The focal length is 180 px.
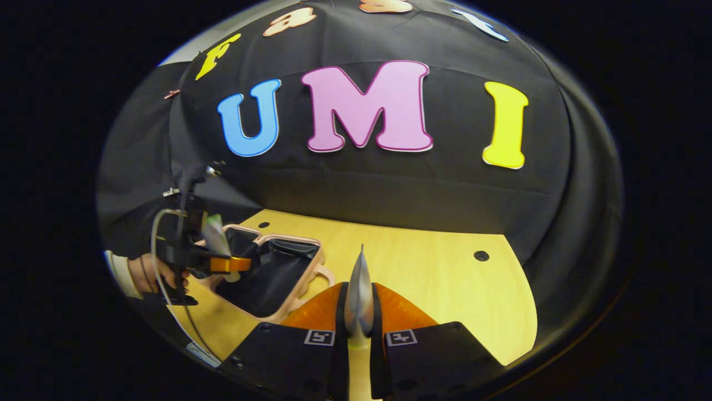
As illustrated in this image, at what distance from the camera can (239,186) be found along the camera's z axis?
742 mm

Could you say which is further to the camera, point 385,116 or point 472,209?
point 472,209

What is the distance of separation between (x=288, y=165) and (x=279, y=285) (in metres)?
0.457

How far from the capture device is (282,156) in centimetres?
58.4

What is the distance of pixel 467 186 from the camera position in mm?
476

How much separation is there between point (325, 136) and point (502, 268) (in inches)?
28.57

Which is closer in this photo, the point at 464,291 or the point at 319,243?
the point at 464,291

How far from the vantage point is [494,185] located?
44.2 cm

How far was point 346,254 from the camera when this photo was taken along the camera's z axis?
0.547 meters

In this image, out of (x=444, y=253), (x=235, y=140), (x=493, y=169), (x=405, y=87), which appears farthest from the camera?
(x=235, y=140)

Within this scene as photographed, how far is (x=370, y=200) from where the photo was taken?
0.606m

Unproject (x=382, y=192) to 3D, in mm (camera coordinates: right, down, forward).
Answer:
(83, -51, 574)

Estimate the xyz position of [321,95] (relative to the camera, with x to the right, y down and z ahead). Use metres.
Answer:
(-0.106, -0.373, 0.427)

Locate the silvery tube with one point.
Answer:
(359,301)

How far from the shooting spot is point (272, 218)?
31.77 inches

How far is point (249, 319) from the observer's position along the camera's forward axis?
0.953 feet

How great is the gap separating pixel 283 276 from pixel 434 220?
529 millimetres

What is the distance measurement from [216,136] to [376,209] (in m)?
0.831
